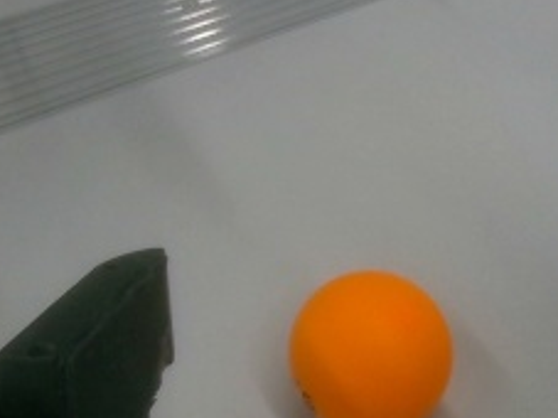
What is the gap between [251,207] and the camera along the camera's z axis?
0.196m

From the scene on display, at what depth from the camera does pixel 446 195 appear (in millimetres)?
191

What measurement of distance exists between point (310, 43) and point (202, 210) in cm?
11.1

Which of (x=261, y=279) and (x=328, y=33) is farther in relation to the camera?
(x=328, y=33)

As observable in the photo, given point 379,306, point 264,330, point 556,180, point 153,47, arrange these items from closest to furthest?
point 379,306 → point 264,330 → point 556,180 → point 153,47

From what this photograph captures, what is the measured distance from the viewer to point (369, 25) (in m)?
0.267

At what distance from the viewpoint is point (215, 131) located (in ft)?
0.739

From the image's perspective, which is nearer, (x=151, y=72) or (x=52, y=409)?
(x=52, y=409)

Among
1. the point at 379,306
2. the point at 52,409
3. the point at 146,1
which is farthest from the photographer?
the point at 146,1

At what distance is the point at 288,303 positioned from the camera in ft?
0.550

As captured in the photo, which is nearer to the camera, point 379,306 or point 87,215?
point 379,306

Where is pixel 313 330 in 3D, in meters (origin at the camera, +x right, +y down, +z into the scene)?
(0.008, 0.029, 0.125)

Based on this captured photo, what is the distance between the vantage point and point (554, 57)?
238 mm

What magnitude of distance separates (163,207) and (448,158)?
109 millimetres

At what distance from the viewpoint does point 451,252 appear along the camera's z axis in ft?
0.571

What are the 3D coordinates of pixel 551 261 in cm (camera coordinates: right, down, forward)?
(9.0, 1.7, 16.7)

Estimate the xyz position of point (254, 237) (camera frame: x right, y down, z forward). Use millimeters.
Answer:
(-8, 10, 186)

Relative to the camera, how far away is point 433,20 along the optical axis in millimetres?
265

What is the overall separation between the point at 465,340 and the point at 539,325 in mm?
23

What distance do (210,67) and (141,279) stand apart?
0.200 m

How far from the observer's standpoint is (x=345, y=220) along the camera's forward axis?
7.38 inches

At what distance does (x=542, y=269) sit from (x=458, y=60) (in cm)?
11.6
